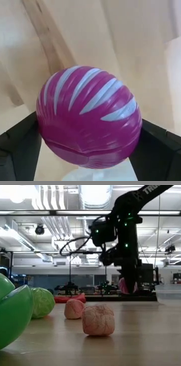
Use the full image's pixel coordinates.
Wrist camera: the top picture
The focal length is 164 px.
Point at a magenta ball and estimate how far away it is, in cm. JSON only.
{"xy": [89, 116], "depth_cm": 7.2}
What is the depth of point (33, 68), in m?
0.135
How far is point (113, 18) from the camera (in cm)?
13.0
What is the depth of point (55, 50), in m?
0.132
